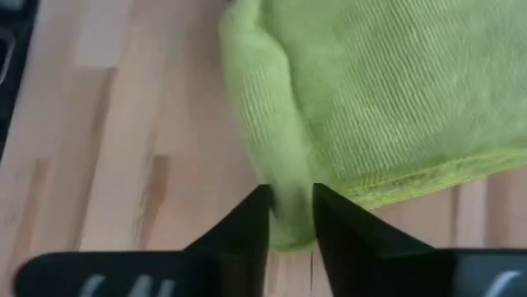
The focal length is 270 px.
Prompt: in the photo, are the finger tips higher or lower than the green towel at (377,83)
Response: lower

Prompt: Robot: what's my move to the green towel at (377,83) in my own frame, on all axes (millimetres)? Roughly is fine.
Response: right 44 millimeters, then up 40 millimeters, then forward 34 millimeters

